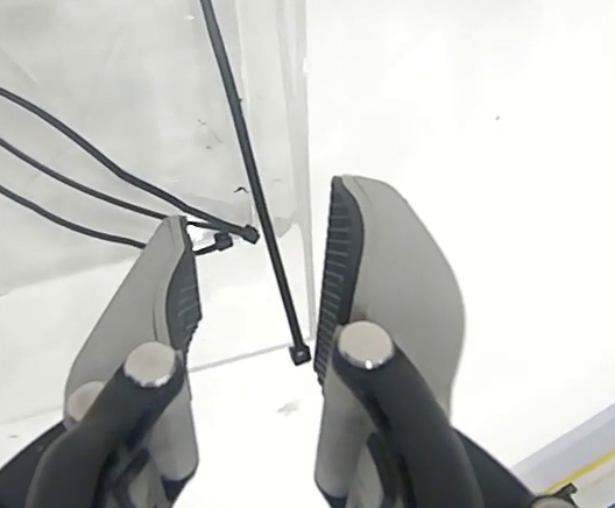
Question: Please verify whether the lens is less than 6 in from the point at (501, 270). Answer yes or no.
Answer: No.

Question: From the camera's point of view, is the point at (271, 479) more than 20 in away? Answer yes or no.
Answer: No.

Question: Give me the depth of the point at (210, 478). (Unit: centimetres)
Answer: 24.3 cm.

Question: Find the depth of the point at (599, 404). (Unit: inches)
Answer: 13.3 in.

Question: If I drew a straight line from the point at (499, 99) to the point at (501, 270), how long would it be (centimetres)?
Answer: 7.8 cm.

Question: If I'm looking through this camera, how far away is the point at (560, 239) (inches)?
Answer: 8.9 in.

